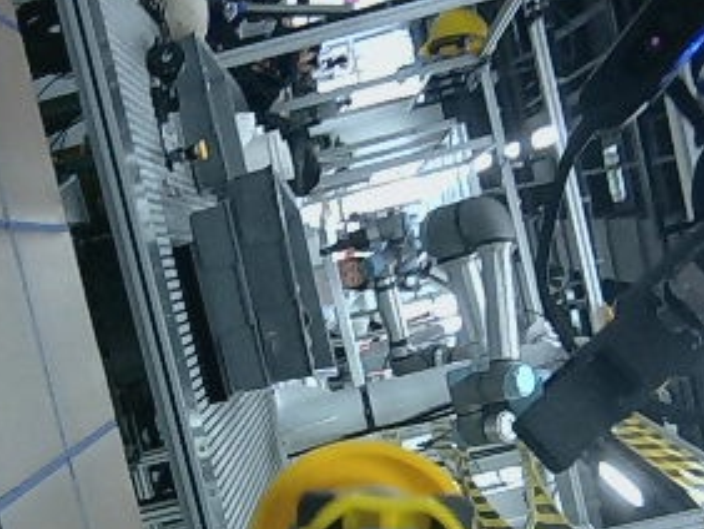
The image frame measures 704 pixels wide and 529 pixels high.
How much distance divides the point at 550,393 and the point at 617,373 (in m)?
0.026

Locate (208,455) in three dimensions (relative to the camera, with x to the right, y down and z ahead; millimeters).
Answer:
(-249, 331, 1980)

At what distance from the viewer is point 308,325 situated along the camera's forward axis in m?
2.152

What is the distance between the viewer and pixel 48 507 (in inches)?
41.17

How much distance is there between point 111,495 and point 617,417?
0.988 meters

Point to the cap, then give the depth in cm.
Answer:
[358,510], 16.5 cm

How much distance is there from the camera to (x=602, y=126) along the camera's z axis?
0.441 m

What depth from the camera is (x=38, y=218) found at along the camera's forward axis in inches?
49.42

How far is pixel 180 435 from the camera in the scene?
192.1cm

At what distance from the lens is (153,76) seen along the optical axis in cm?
232.3

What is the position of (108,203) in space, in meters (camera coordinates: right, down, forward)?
(-0.416, -0.104, 1.973)

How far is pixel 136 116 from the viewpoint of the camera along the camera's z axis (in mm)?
2062

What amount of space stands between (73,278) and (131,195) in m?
0.621

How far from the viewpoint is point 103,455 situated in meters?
1.284
